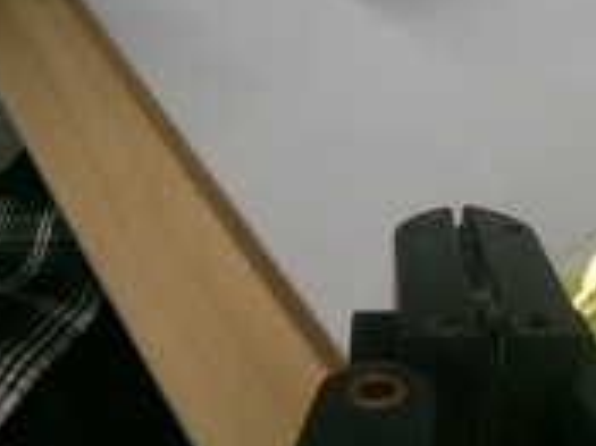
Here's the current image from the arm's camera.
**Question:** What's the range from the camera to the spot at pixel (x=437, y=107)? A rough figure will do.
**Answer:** approximately 21 centimetres

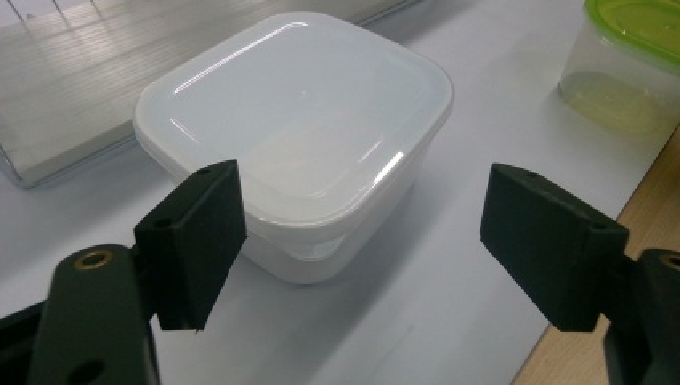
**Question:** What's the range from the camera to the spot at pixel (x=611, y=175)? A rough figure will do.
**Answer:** approximately 22 centimetres

